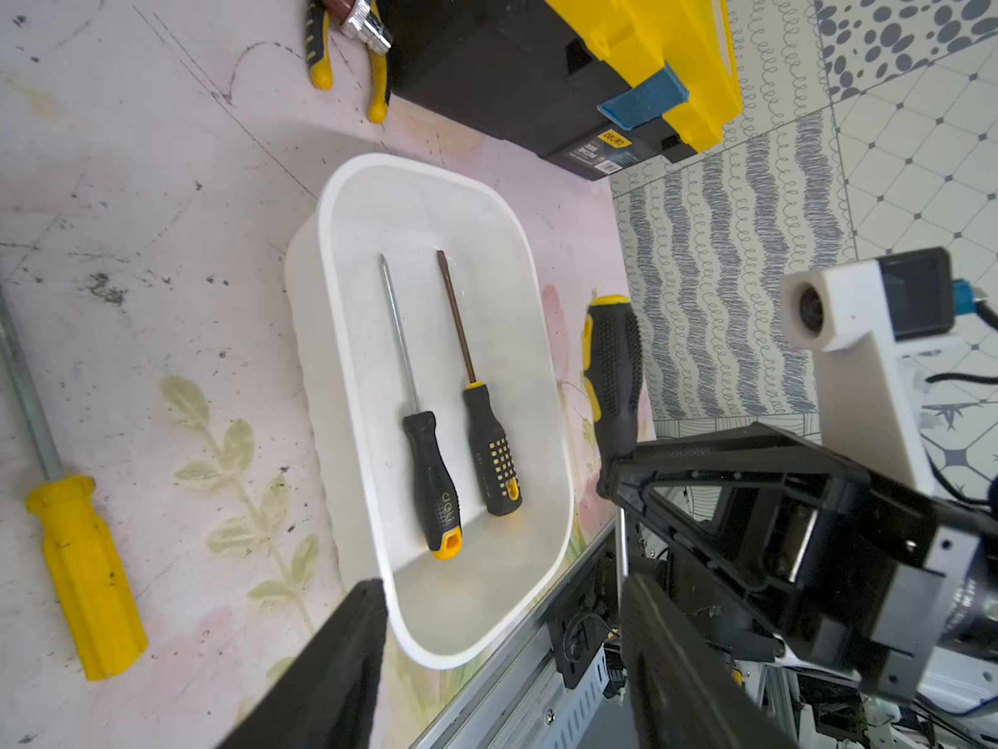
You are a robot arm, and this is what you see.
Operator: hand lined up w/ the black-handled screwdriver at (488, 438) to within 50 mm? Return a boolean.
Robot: false
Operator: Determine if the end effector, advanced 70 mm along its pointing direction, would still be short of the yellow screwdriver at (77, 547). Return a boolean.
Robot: false
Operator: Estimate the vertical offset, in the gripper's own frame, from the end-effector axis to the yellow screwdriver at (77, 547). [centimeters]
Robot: The gripper's vertical error to the yellow screwdriver at (77, 547), expressed in its own frame, is 3.4 cm down.
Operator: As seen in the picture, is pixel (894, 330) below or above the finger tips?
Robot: Pixel (894, 330) appears above the finger tips in the picture.
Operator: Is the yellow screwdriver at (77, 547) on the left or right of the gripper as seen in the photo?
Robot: Hmm, left.
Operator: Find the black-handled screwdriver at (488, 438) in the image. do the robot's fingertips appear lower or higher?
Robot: In the image, the robot's fingertips appear lower than the black-handled screwdriver at (488, 438).
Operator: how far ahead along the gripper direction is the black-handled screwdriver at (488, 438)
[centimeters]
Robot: The black-handled screwdriver at (488, 438) is 19.1 cm ahead.
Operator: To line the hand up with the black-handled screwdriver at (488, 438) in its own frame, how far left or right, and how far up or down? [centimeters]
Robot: Move 1.1 cm to the left and 9.7 cm down.
